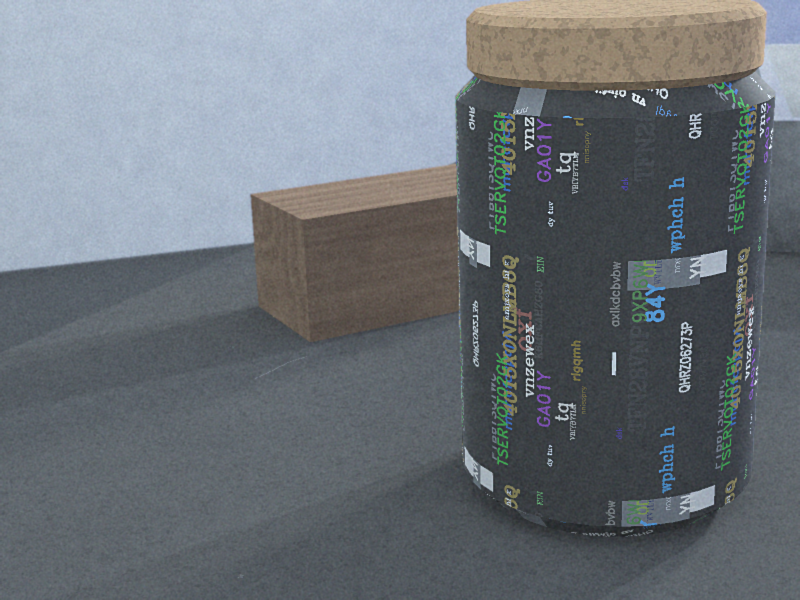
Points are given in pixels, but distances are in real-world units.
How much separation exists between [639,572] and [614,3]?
0.133m

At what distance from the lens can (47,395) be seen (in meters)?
0.380

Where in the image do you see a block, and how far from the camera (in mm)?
(358, 251), 418 mm

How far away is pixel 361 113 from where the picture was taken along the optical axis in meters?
4.092

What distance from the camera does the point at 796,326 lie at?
41.6cm

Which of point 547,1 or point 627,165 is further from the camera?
point 547,1

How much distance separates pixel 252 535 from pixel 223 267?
9.46 inches

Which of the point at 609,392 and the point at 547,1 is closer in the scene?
the point at 609,392

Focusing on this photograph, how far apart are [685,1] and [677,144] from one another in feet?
0.162

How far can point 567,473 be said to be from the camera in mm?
272

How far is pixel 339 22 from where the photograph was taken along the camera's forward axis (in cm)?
397.8

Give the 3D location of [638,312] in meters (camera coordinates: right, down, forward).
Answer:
(0.052, 0.003, 0.257)

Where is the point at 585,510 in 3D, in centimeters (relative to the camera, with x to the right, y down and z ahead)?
(4.3, 4.9, 27.4)

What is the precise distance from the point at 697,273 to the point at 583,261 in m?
0.025

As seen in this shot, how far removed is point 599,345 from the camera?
261mm

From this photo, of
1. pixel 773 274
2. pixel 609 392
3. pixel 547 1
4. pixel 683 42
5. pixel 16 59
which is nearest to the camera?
pixel 683 42

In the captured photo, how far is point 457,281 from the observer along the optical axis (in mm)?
442

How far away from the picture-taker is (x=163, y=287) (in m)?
0.488
